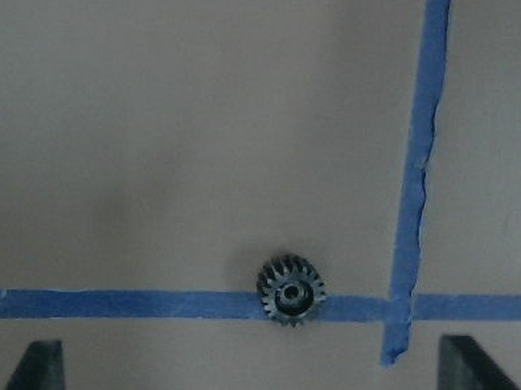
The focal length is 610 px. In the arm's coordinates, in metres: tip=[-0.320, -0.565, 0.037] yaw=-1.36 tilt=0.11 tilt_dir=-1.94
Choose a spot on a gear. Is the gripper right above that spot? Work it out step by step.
Gear: pixel (290, 287)
Where the gripper would land: (224, 282)
Offset right in the picture ≈ 0.021 m
Offset up in the picture ≈ -0.001 m
Picture right, in the arm's axes = (cos(yaw), sin(yaw)) = (cos(-1.36), sin(-1.36)) = (0.209, -0.978)
Picture up, in the arm's axes = (-sin(yaw), cos(yaw)) = (0.978, 0.209)
Move = offset right · picture right + offset up · picture up = 0.021 · (0.209, -0.978) + (-0.001) · (0.978, 0.209) = (0.003, -0.021) m
New position = tip + move = (-0.320, -0.565) + (0.003, -0.021) = (-0.317, -0.586) m
Length of the move = √(0.003² + (-0.021)²) = 0.021 m
Lined up (within 0.02 m)? 0.021 ≥ 0.02, so no
